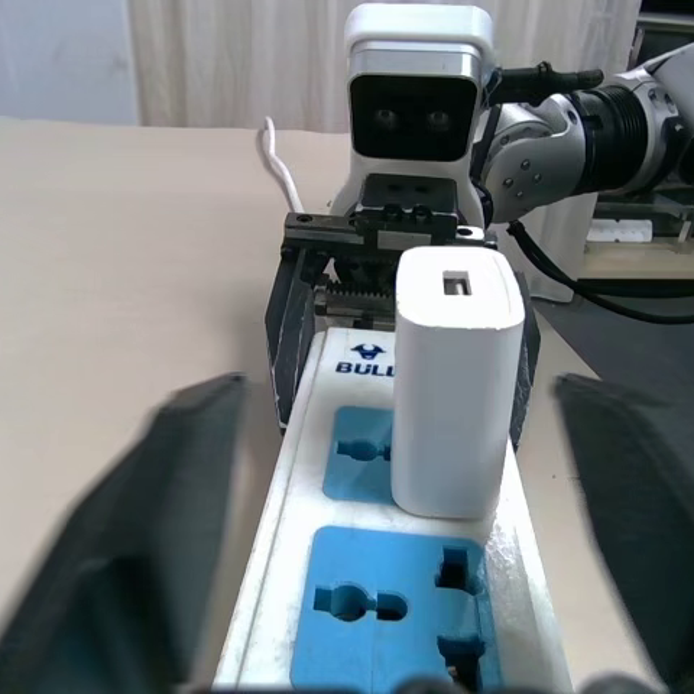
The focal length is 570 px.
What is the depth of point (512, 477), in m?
0.129
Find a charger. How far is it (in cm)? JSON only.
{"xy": [456, 382], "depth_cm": 10.4}
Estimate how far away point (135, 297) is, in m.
0.281
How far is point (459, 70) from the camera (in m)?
0.173
